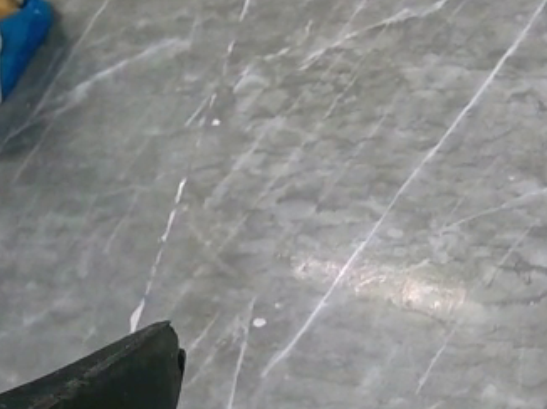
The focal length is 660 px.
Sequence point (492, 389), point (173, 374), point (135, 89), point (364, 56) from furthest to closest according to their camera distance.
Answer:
point (135, 89) → point (364, 56) → point (492, 389) → point (173, 374)

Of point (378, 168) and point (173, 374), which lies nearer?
point (173, 374)

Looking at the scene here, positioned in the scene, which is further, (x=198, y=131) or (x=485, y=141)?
(x=198, y=131)

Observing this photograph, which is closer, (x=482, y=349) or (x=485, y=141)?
(x=482, y=349)

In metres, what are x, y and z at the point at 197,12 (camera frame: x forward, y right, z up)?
(0.501, -0.052, 0.137)

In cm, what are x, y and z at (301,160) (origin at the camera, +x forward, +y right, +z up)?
(42.5, 1.9, 2.8)

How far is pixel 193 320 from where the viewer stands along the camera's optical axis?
422 millimetres

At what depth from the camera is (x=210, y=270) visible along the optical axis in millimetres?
428

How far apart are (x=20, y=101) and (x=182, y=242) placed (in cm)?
19.4

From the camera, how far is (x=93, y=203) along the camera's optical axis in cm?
48.4

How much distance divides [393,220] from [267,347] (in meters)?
0.107

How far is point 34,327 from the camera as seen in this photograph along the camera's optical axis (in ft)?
1.549

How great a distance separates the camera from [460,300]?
1.160ft

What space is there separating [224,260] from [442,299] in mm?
142

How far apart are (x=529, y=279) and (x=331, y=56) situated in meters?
0.197

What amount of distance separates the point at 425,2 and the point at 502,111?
9.5 cm

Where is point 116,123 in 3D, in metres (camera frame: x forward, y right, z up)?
(0.499, -0.108, 0.056)

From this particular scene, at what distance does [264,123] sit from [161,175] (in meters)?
0.080

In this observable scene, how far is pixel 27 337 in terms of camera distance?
472mm

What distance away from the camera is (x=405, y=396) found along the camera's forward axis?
350mm

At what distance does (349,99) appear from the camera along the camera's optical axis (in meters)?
0.424

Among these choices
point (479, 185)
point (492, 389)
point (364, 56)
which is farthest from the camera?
point (364, 56)

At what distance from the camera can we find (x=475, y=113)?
385 millimetres
